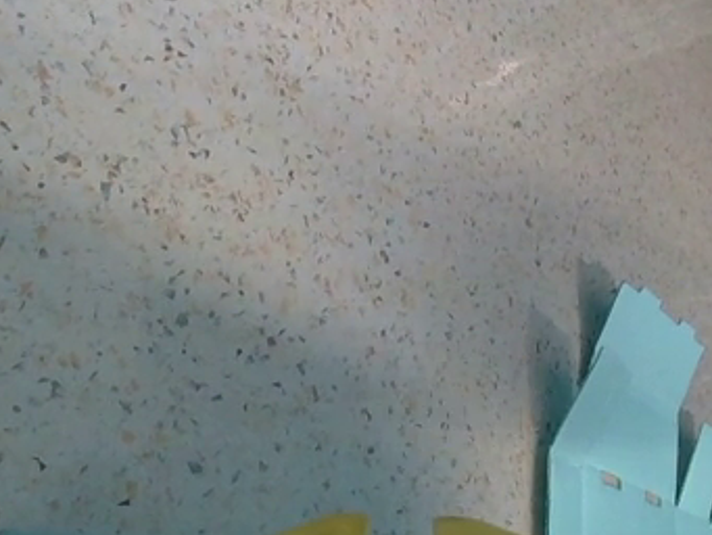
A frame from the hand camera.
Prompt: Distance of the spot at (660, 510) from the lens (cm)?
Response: About 38.7 cm.

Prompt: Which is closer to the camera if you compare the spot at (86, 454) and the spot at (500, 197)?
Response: The spot at (86, 454).

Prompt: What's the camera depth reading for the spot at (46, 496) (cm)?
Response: About 16.7 cm.

